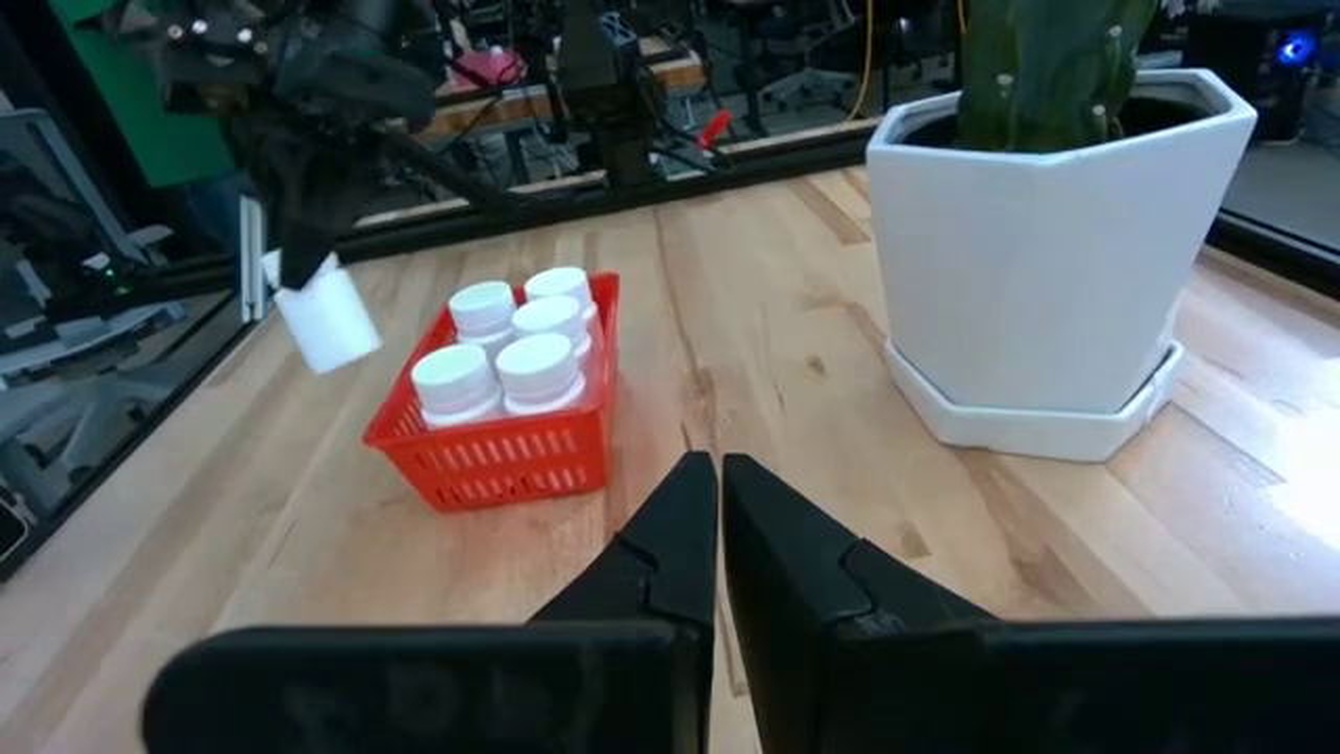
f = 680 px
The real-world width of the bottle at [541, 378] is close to 1.4 in.
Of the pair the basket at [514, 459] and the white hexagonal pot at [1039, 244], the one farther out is the basket.
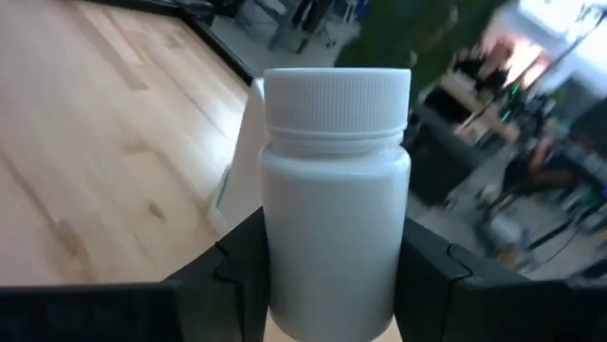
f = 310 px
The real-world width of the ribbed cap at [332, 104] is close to 0.6 in.
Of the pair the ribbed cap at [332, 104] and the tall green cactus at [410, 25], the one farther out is the tall green cactus.
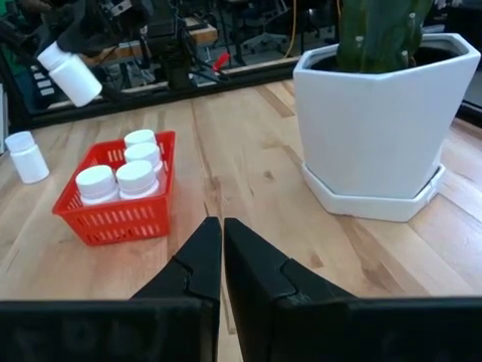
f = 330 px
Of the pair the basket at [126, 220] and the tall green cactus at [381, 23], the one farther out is the basket.
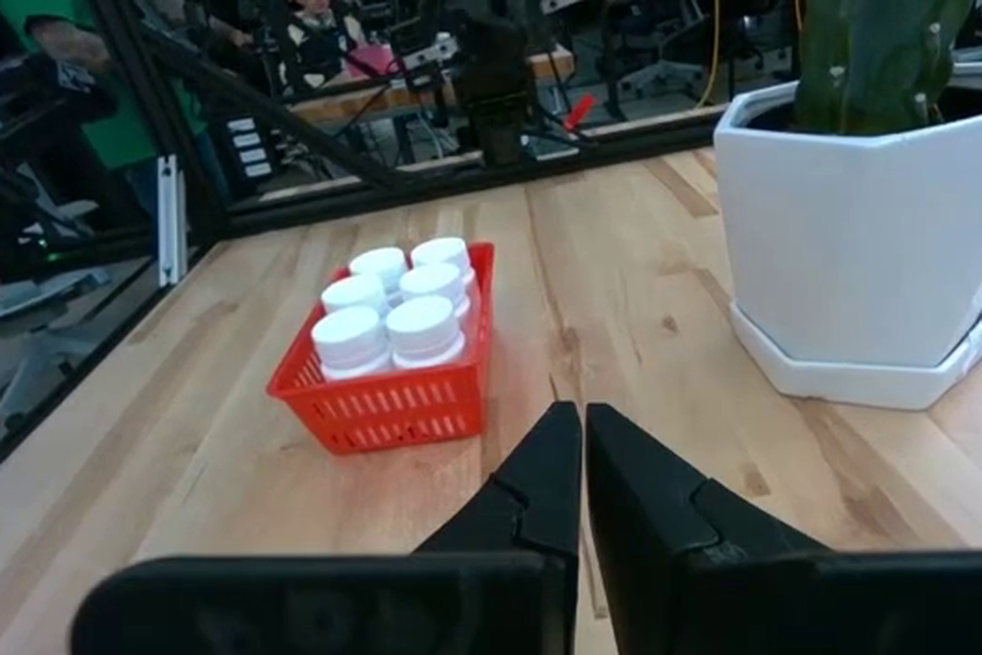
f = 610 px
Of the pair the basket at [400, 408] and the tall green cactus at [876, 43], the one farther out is the basket.
